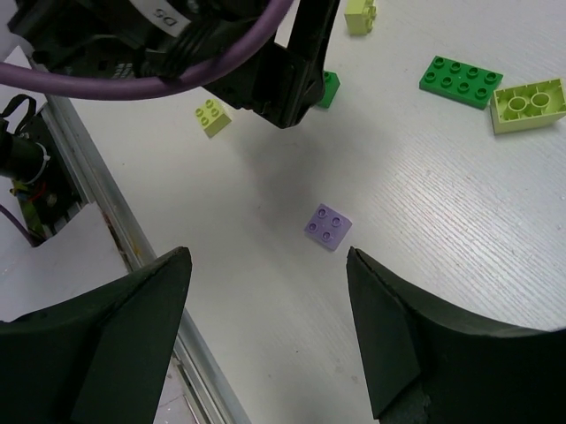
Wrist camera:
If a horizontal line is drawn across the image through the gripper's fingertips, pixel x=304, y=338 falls below it.
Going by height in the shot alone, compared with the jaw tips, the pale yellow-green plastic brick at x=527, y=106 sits higher.
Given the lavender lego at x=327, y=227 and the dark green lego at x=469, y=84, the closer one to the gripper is the lavender lego.
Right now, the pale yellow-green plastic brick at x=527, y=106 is 10.5 inches from the gripper tips.
